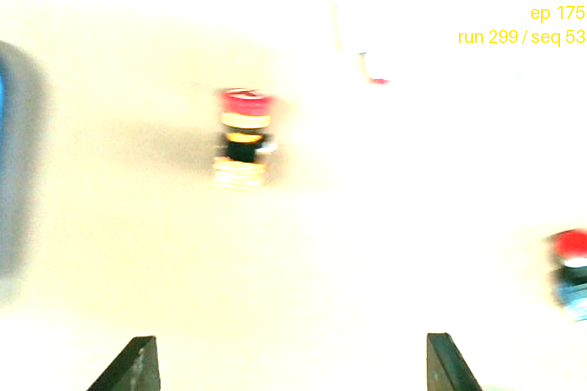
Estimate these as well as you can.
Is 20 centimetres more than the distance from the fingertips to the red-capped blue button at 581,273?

no

